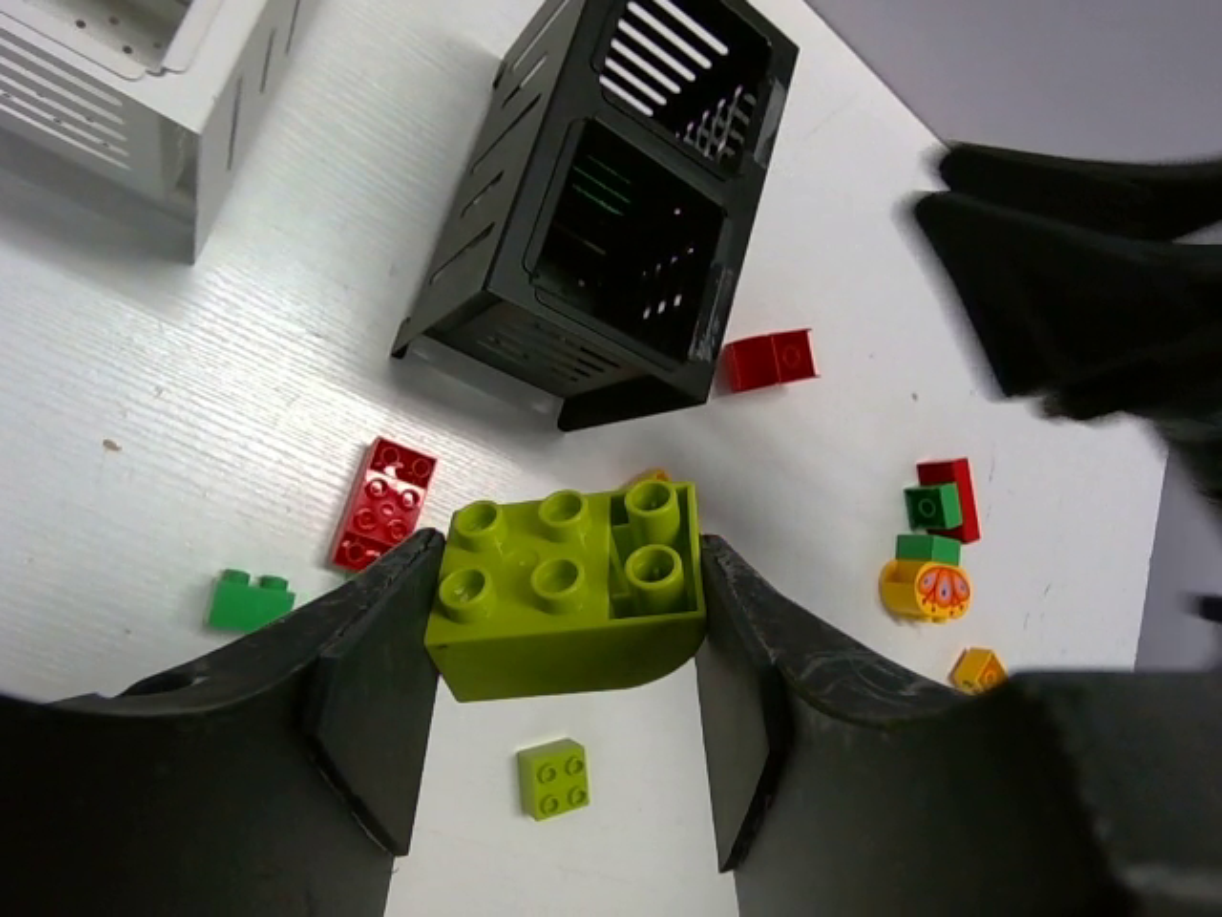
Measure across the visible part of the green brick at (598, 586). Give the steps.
Real span ≈ 4.4 cm
Edge pixels: (436, 601), (700, 578)
Apparent span = √((700 - 436)² + (601 - 578)²) = 265 px
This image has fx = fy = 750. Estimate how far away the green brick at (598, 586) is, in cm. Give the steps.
Depth = focal length × real span / apparent span = 750 × 4.4 / 265 = 12.5 cm
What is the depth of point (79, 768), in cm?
3.1
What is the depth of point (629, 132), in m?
0.304
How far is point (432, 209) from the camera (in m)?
0.398
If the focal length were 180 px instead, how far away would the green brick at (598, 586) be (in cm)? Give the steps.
Depth = focal length × real span / apparent span = 180 × 4.4 / 265 = 3.0 cm
